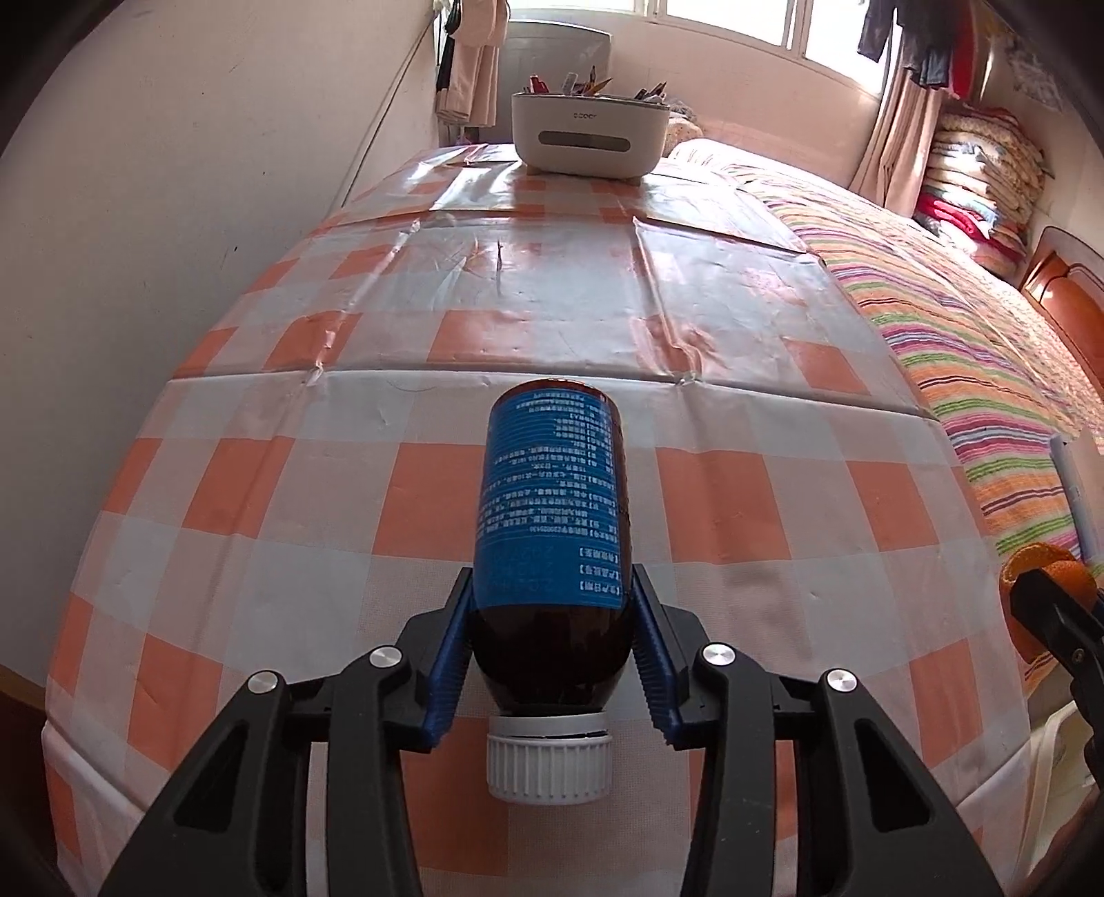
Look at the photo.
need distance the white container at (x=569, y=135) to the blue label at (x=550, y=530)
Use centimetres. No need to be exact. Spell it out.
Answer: fifty-two centimetres
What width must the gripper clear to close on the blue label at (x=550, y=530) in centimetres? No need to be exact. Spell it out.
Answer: four centimetres
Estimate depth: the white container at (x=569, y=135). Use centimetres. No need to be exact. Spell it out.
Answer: forty centimetres
